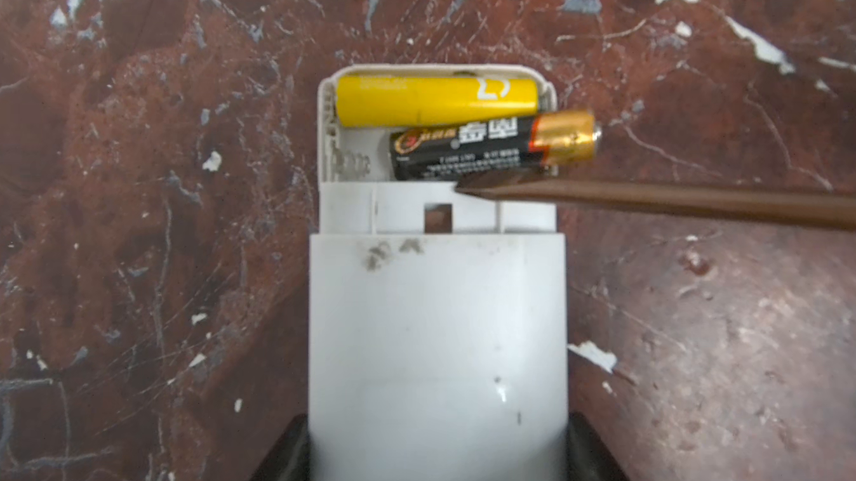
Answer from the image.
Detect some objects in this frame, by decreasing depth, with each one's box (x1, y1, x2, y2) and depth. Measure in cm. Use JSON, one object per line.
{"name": "yellow battery", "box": [336, 75, 538, 128], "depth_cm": 9.4}
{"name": "black battery", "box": [390, 116, 544, 180], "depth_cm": 9.0}

